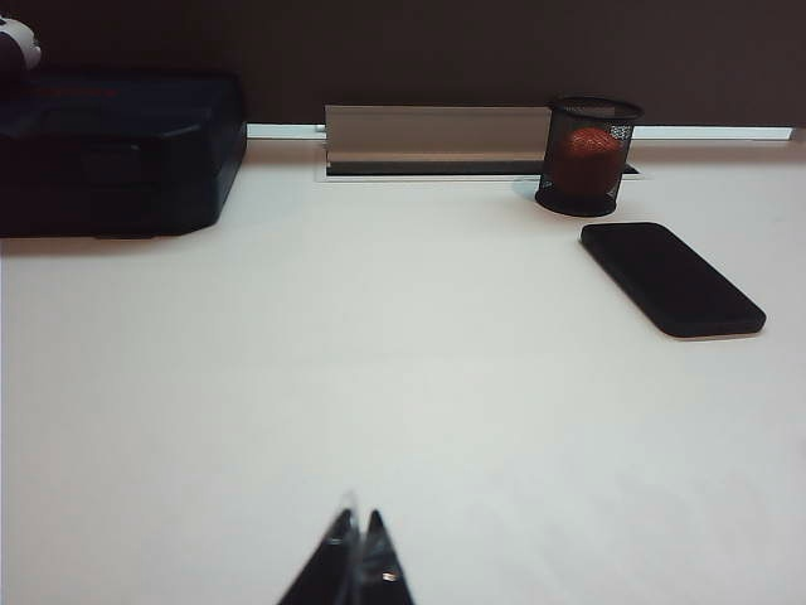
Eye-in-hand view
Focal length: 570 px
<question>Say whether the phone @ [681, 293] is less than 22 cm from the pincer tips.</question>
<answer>nope</answer>
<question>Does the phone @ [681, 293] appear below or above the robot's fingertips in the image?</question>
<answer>above</answer>
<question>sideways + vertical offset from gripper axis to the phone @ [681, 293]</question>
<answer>20.7 cm to the right, then 12.2 cm down</answer>
